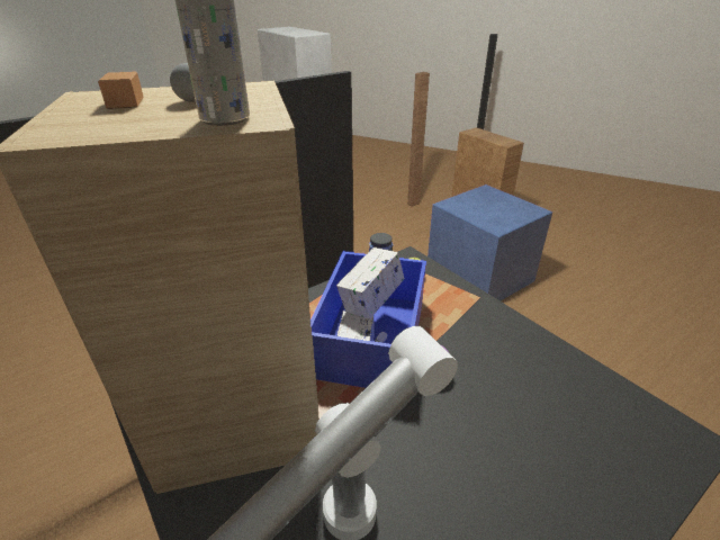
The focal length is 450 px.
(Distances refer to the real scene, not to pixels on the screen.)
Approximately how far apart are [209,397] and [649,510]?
68.3cm

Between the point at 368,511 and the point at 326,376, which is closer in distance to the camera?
the point at 368,511

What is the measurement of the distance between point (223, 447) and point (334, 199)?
0.946 m

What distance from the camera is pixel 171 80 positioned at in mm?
519

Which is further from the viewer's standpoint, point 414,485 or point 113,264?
point 414,485

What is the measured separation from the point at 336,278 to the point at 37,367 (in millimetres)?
1697

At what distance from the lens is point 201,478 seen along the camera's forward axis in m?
0.716

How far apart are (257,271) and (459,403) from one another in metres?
0.516

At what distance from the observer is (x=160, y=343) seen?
0.554 m

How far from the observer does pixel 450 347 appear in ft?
3.221

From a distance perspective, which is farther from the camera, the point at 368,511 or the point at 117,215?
the point at 368,511

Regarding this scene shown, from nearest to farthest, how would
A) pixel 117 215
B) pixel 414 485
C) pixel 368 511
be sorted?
pixel 117 215, pixel 368 511, pixel 414 485

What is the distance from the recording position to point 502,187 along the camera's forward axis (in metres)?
2.687

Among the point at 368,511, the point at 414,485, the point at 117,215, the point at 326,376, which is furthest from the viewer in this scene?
the point at 326,376

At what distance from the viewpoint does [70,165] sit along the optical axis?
1.376 feet

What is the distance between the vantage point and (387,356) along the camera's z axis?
2.706ft

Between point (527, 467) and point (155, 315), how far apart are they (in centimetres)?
62.6

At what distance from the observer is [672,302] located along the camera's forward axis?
7.596 feet

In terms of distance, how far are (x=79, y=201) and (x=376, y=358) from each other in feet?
1.806

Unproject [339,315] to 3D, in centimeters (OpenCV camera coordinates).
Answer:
(-4.9, 10.8, 106.6)

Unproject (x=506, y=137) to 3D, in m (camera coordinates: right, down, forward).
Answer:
(0.879, -0.791, 2.682)

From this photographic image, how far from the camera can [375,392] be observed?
536 mm

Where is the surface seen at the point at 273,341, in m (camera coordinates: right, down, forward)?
(-0.115, 0.095, 0.597)
